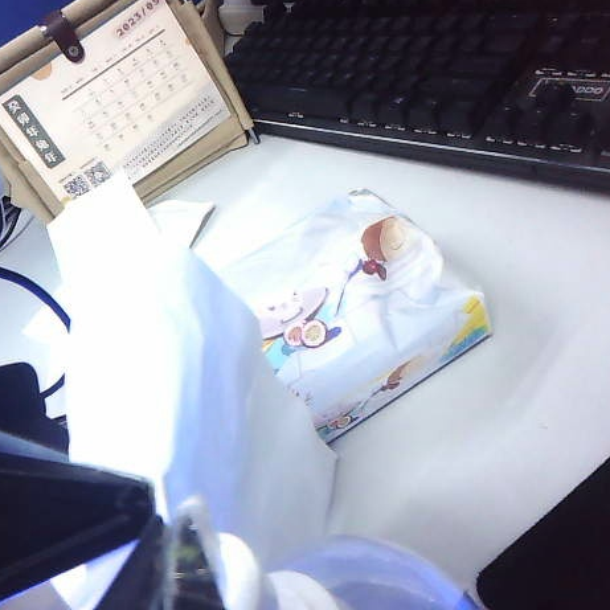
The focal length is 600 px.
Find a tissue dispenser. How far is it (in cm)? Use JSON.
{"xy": [365, 306], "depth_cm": 26.9}
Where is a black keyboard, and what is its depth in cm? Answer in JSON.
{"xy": [433, 53], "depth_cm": 40.8}
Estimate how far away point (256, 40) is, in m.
0.549
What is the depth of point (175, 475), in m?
0.131
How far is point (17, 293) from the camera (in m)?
0.513
